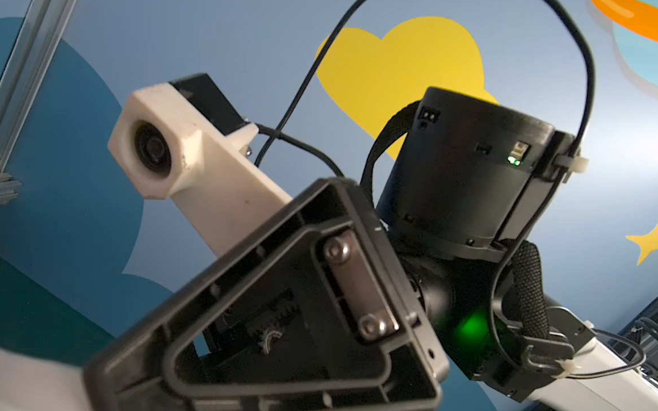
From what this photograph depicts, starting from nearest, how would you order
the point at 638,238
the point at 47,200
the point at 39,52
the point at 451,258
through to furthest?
the point at 451,258 → the point at 39,52 → the point at 47,200 → the point at 638,238

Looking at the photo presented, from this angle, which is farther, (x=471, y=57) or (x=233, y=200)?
(x=471, y=57)

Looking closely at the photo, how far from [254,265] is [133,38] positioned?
1.740 ft

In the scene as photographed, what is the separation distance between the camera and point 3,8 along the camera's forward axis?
0.443 metres

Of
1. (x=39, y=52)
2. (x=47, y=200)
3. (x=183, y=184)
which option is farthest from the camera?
(x=47, y=200)

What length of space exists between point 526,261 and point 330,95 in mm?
399

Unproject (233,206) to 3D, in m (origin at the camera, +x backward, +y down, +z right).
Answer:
(-0.142, 0.001, -0.037)

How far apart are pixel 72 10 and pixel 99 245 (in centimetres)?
30.6

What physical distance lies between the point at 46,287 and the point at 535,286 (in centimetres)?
67.8

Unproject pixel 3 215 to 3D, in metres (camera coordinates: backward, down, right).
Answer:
(-0.528, 0.011, -0.510)

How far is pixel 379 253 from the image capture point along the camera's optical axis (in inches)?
4.45

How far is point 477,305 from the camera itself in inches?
8.57

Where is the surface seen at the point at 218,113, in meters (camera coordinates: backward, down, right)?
(-0.150, -0.032, -0.044)

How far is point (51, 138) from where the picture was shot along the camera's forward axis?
1.706ft

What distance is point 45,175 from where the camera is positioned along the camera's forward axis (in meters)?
0.527

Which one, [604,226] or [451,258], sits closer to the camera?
[451,258]

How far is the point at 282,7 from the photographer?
53.4cm

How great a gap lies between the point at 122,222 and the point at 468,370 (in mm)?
528

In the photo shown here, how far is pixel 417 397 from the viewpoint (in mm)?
104

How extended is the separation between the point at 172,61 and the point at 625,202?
670mm

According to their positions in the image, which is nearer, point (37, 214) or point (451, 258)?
point (451, 258)

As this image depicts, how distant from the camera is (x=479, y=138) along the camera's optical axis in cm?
18.5

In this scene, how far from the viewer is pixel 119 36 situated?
1.676 feet
